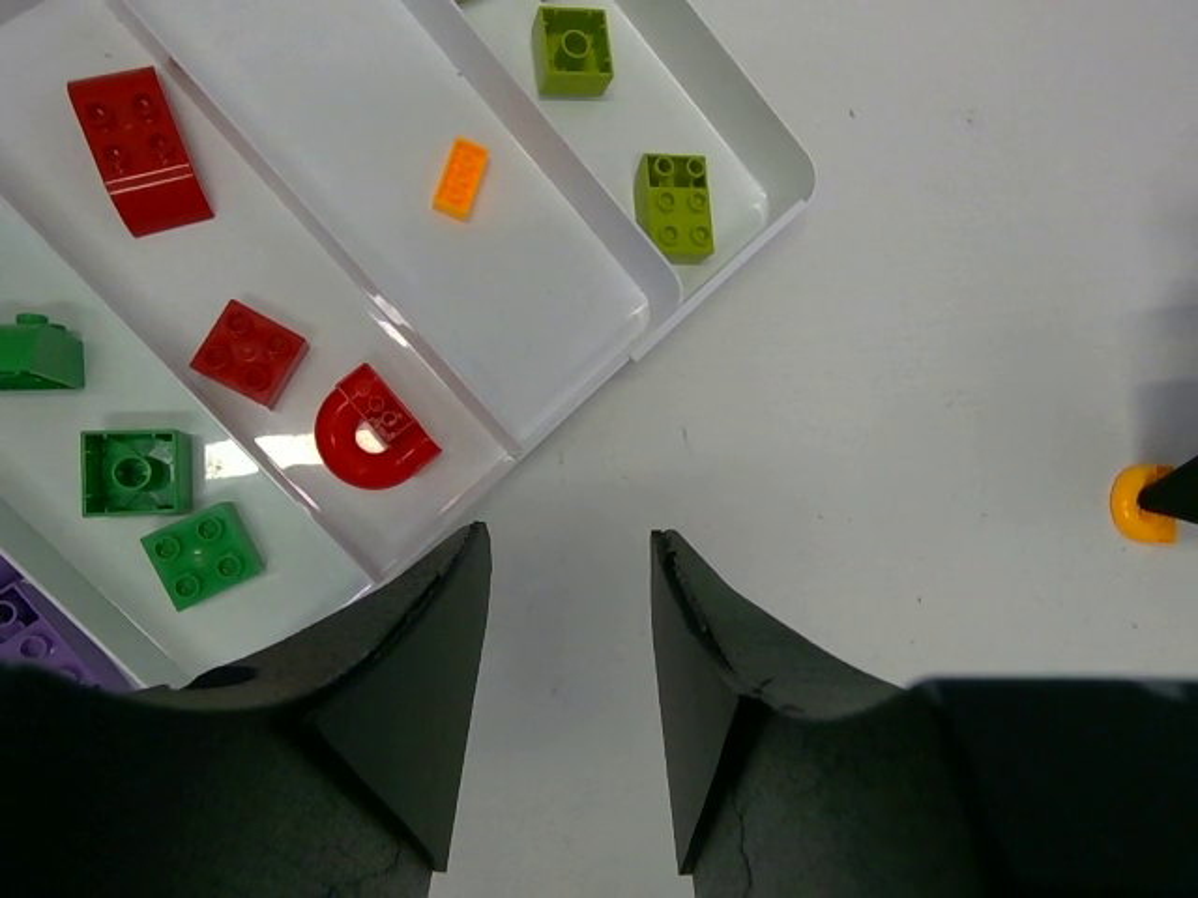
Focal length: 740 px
Consider the small green brick at [571, 45]. Is the red lego brick at [135, 141] to its right or its left in the image?
Answer: Left
To be placed on the red lego brick at [135, 141], does the green lego at [201, 556] have to go down or up in the frame?
Answer: Up
Image-space vertical direction of the green lego at [201, 556] relative to the small green brick at [571, 45]: up or down?
Answer: Down
right or left: where does the small green brick at [571, 45] have to go to get to the green lego at [201, 556]?
Answer: Left
Is the red lego brick at [135, 141] more than 0.8 inches in width?
Answer: Yes
